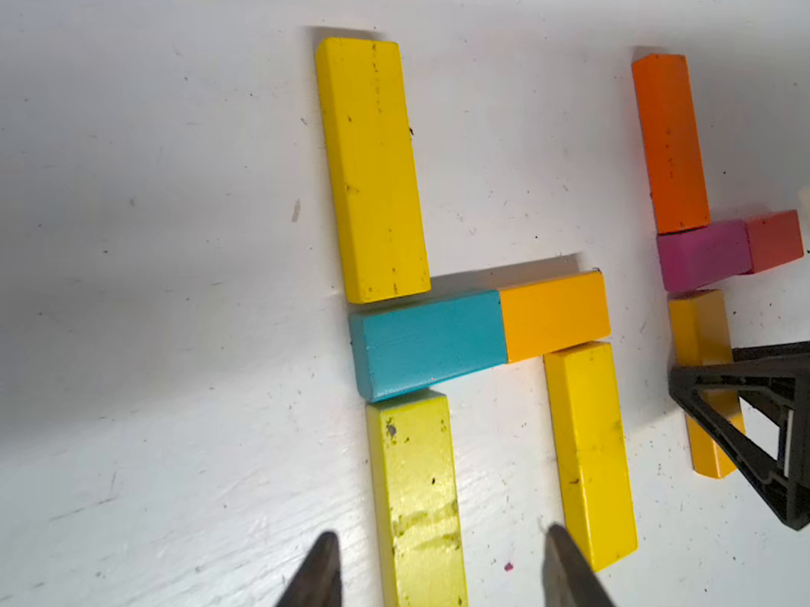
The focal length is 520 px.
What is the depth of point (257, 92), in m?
0.184
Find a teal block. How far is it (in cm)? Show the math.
Position in the image: (418, 346)
Edge pixels: (422, 304), (435, 382)
Size in pixels = sqrt((435 - 422)^2 + (382 - 304)^2) = 79 px
Physical size: about 2.8 cm
Depth = focal length * physical size / size in pixels = 520 * 2.8 / 79 = 18.4 cm
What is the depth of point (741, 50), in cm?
33.5
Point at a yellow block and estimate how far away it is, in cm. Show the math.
Position in the image: (361, 87)
Edge pixels: (330, 172), (413, 161)
Size in pixels = sqrt((413 - 330)^2 + (172 - 161)^2) = 84 px
Physical size: about 3.1 cm
Depth = focal length * physical size / size in pixels = 520 * 3.1 / 84 = 19.2 cm
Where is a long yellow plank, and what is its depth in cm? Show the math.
Position in the image: (581, 368)
Edge pixels: (557, 461), (626, 452)
Size in pixels = sqrt((626 - 557)^2 + (461 - 452)^2) = 70 px
Physical size: about 3.2 cm
Depth = focal length * physical size / size in pixels = 520 * 3.2 / 70 = 23.8 cm
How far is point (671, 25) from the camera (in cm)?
30.1
